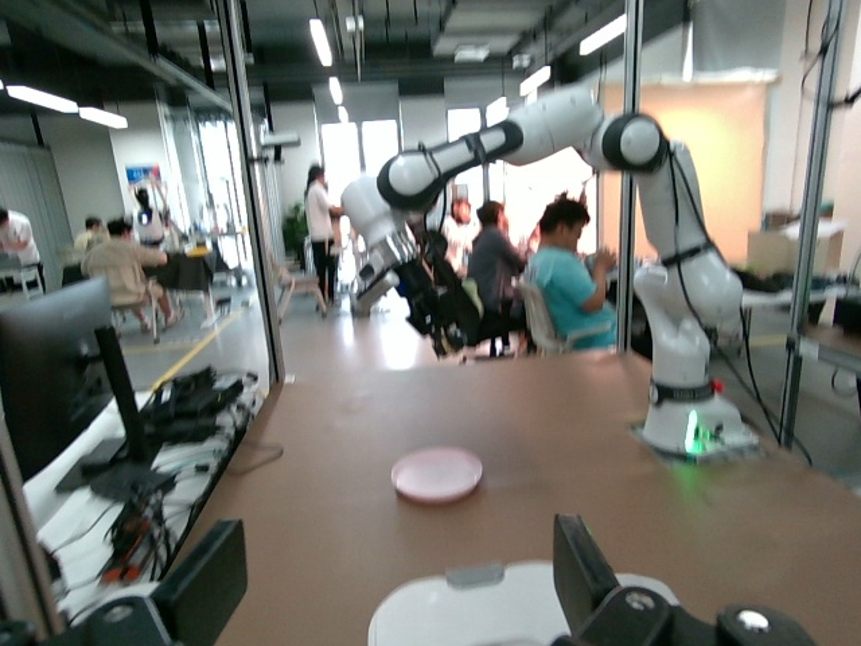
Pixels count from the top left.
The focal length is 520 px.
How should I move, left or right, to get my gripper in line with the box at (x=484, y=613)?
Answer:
Hmm, right.
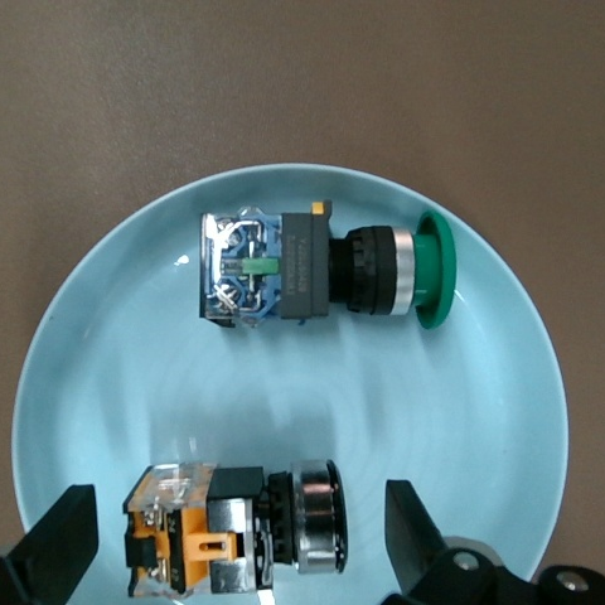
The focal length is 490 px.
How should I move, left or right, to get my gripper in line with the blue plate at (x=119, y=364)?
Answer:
Hmm, left.
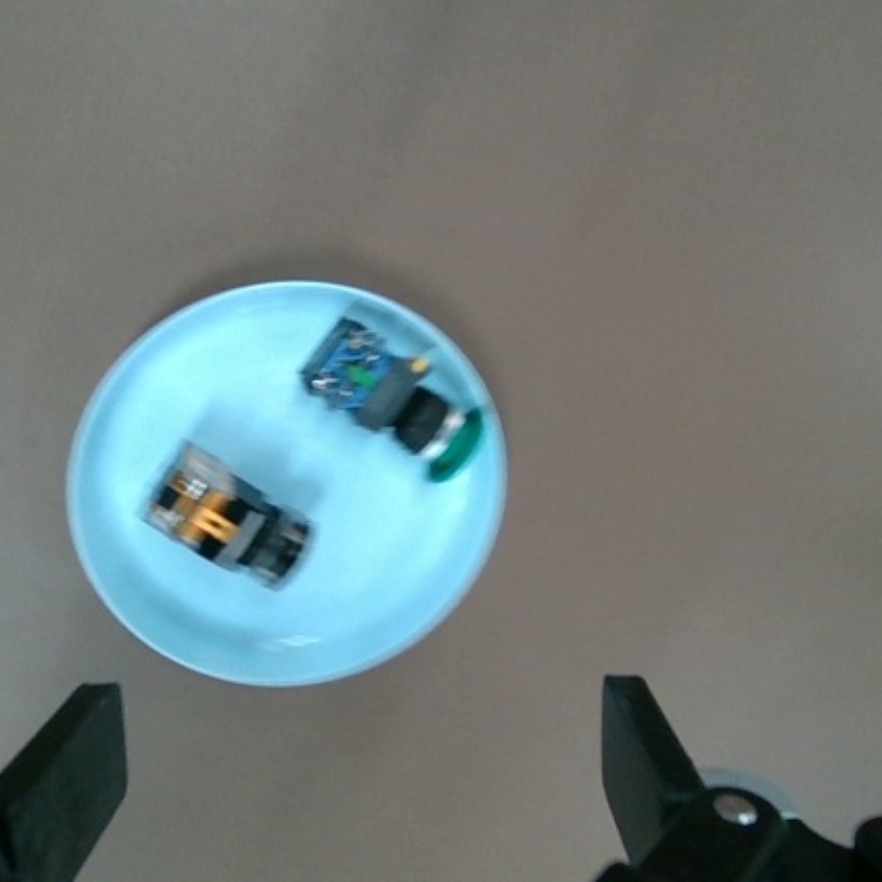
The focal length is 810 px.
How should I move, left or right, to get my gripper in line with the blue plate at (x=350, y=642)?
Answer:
Hmm, left.
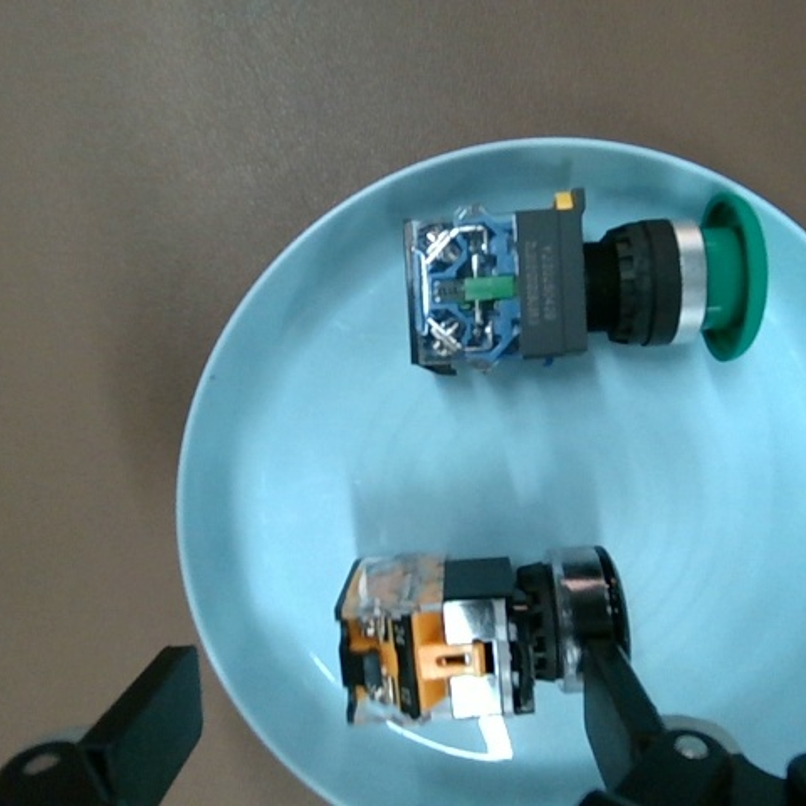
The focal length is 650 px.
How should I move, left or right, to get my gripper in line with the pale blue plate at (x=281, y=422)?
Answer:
Hmm, left.
